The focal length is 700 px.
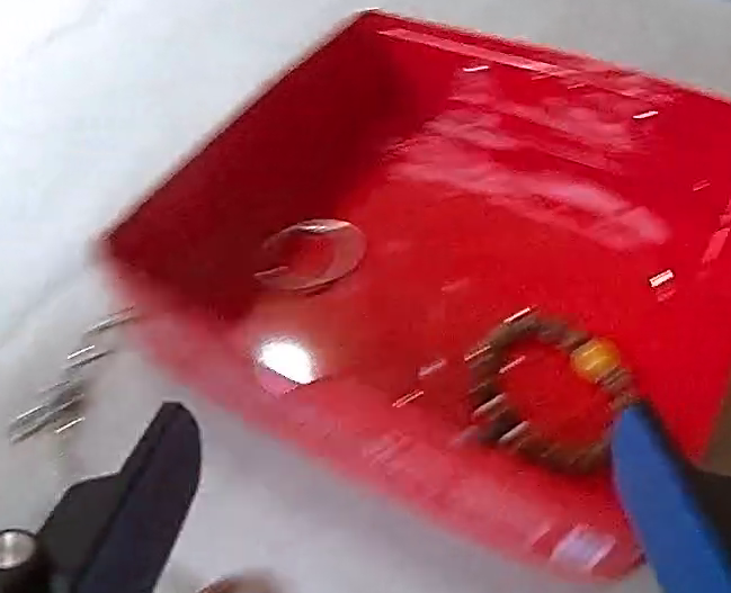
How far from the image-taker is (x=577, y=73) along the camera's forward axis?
33.9 cm

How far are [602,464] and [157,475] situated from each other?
8.06 inches

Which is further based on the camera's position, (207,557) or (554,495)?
(207,557)

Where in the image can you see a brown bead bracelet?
(547, 393)

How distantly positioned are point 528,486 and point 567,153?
0.231 meters

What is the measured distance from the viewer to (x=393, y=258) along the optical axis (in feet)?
1.134

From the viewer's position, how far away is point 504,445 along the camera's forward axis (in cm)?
27.0

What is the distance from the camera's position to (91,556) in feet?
0.261

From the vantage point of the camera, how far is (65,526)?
0.085m

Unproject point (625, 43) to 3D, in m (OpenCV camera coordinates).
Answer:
(0.191, -0.185, 0.457)

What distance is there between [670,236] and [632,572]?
0.598 ft

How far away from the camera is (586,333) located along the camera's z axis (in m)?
0.301

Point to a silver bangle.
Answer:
[313,254]

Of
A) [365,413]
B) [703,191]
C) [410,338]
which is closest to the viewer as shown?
[365,413]

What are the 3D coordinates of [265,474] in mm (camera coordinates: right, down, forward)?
(-42, 74, 277)

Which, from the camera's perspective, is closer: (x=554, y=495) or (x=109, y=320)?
(x=554, y=495)

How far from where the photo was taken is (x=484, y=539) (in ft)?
0.804

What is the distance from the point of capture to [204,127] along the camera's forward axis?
0.429 metres

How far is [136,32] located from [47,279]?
0.273 meters
